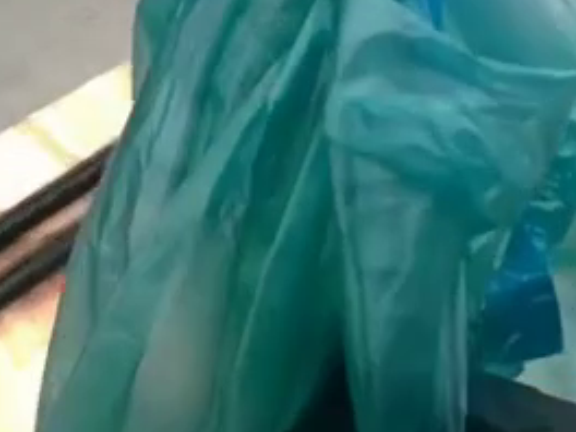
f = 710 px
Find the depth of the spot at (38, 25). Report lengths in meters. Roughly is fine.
2.11 m
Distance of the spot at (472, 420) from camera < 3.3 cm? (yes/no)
no
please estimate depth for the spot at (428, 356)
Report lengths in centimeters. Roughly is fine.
8 cm
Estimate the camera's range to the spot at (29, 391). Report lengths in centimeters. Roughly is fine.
50 cm
